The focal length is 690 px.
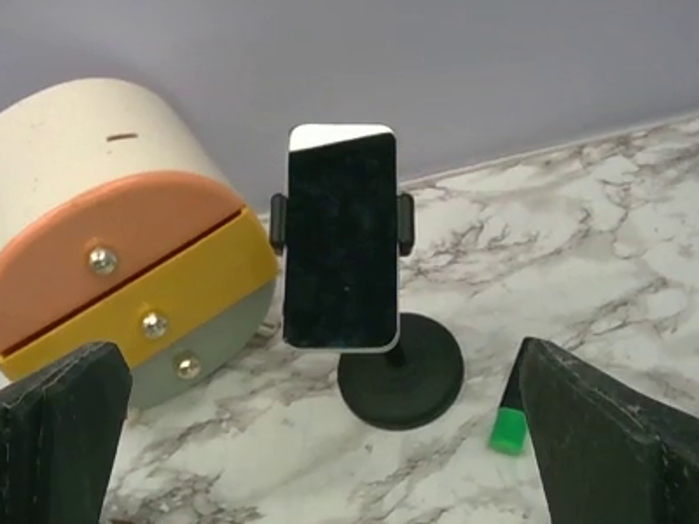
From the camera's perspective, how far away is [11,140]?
0.536 meters

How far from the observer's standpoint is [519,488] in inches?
20.93

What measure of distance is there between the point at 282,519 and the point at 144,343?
184mm

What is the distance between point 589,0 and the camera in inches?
24.25

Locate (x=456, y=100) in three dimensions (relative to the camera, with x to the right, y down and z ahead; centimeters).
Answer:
(10.7, -16.1, 68.7)

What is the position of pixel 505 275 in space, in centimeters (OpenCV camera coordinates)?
(14.9, 1.3, 65.3)

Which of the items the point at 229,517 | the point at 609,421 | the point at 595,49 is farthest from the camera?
the point at 595,49

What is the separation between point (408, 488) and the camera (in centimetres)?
55.2

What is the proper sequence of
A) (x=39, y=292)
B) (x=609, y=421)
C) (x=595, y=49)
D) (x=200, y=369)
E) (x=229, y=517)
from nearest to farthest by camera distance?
(x=609, y=421) < (x=39, y=292) < (x=229, y=517) < (x=200, y=369) < (x=595, y=49)

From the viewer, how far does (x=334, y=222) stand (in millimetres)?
424

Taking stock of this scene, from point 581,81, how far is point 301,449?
0.449 metres

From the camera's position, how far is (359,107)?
682 millimetres

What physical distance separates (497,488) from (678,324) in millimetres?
212

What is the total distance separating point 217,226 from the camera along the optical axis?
0.533 m

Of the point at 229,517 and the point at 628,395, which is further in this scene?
the point at 229,517

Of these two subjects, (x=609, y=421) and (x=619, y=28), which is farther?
(x=619, y=28)

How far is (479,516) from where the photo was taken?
52.6cm

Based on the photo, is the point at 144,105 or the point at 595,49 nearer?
the point at 144,105

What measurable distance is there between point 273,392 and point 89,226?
241mm

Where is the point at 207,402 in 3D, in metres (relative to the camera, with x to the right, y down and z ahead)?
(-0.135, 0.133, 0.645)

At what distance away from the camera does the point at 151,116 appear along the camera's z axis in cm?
56.4

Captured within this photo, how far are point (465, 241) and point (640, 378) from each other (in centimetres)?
21.1

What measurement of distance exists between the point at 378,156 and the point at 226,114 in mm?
285
